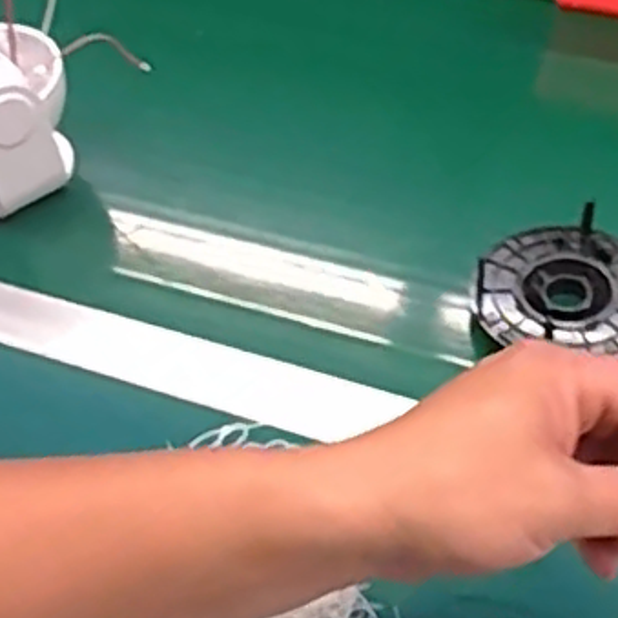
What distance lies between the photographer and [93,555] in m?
0.326

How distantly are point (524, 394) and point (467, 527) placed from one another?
0.048 m

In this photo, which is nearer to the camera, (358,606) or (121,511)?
(121,511)

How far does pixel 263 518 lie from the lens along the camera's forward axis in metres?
0.325

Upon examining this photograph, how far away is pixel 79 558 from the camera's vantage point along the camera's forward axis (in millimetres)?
326

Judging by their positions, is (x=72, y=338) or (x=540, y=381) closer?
(x=540, y=381)

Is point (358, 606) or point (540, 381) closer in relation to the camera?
point (540, 381)

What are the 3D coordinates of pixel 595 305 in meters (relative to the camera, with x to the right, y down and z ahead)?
(0.154, -0.002, 0.545)

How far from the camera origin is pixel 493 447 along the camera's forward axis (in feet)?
1.066

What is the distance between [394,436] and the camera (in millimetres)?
336

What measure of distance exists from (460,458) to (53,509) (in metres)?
0.134

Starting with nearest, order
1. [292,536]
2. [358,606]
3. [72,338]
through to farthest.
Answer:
1. [292,536]
2. [358,606]
3. [72,338]

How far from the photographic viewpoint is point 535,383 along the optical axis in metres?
0.335

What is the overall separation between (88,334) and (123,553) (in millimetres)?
359

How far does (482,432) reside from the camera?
32.7cm

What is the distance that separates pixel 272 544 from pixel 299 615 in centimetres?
12.0

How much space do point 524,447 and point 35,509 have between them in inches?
6.36

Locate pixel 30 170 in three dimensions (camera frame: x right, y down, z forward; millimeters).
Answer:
(-171, -84, 632)

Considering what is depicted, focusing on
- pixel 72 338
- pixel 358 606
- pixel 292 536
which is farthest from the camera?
pixel 72 338

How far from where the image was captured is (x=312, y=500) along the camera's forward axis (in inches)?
12.75

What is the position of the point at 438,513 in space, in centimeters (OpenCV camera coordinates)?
(4.1, 6.5, 32.0)

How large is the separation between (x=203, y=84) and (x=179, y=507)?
0.583 m

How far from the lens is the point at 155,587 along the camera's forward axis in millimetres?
332
